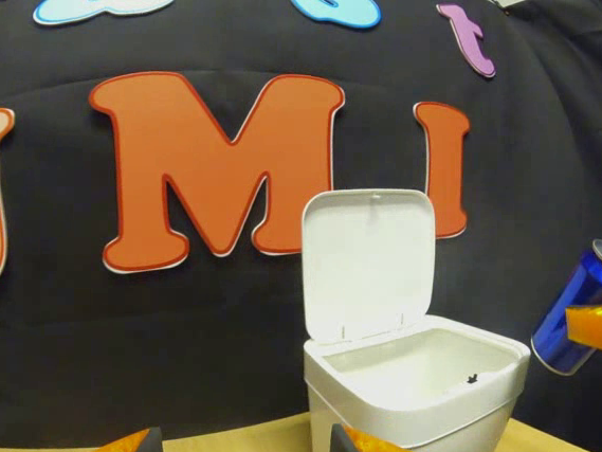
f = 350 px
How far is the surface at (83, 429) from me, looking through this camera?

Roughly 383 mm from the viewpoint.

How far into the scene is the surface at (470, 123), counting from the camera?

It's 637 mm away.

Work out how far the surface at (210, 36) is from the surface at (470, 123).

Estimated: 532 mm.

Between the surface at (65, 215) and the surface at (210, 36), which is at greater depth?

The surface at (210, 36) is deeper.

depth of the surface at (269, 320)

The camera is 494 mm from the surface at (269, 320).

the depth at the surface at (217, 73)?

It's about 418 mm away.

